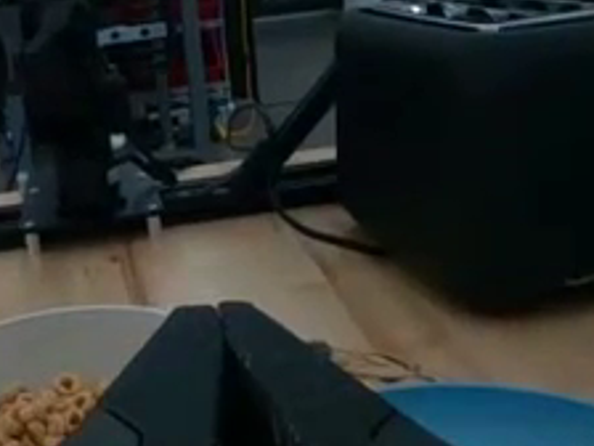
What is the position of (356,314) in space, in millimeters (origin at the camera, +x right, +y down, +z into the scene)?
(36, 60, 579)

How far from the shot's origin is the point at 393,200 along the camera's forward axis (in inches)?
25.14

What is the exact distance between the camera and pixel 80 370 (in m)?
0.398

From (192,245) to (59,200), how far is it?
127mm

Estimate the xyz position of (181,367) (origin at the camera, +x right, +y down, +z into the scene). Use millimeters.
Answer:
(-11, 14, 84)

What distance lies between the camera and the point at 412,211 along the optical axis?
0.613 m

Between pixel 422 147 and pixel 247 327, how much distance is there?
496 millimetres

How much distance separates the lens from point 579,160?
533 mm

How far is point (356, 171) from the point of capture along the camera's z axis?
0.695 m

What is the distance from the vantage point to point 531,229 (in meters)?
0.540

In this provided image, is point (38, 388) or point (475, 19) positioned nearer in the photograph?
point (38, 388)

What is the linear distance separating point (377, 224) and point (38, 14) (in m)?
0.295

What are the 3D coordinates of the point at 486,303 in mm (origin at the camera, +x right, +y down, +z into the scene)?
(115, 50, 566)

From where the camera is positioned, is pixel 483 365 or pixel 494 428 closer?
pixel 494 428

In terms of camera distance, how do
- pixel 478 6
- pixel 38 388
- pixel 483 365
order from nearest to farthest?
pixel 38 388, pixel 483 365, pixel 478 6

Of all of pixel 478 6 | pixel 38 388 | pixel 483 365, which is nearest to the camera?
pixel 38 388

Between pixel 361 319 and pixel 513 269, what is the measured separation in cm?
9.7

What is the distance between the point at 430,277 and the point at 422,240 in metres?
0.026

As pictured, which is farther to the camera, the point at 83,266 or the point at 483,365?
the point at 83,266

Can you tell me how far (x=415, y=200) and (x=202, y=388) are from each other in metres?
0.535

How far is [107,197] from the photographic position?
747mm

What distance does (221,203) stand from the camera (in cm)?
78.2

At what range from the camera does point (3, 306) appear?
0.621 meters
